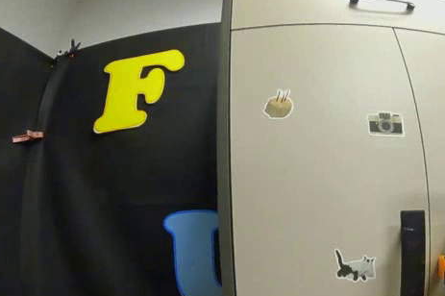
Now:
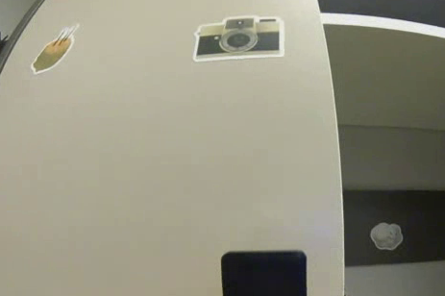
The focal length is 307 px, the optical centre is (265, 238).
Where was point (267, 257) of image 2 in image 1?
[415, 212]
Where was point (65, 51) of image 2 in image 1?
[290, 109]
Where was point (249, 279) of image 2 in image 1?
[410, 219]
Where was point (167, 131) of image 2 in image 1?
[364, 166]
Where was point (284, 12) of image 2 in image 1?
[402, 112]
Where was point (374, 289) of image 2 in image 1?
hidden
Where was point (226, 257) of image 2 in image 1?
[403, 212]
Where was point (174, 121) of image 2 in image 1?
[366, 162]
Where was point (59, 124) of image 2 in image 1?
[304, 154]
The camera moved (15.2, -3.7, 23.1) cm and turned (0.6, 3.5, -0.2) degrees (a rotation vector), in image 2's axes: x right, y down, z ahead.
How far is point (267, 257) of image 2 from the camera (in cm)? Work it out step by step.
In image 1: (415, 212)
Lens distortion: too large to triangulate
Depth by eye ≈ 10.4 cm
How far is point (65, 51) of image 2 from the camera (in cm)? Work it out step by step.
In image 1: (290, 109)
Lens distortion: too large to triangulate
Depth by eye ≈ 14.3 cm
